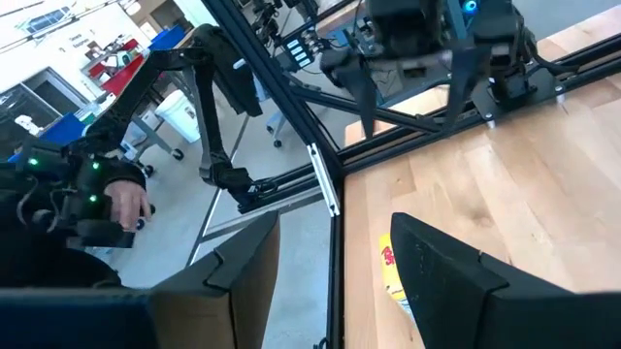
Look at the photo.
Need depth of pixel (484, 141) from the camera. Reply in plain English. In camera coordinates, pixel (484, 141) has a depth of 55.1 cm.
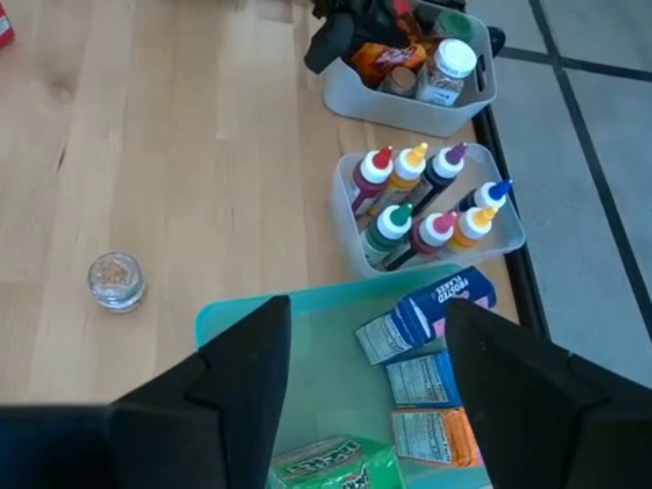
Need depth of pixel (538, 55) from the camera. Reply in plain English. In camera coordinates, pixel (538, 55) has a depth of 203.8 cm.
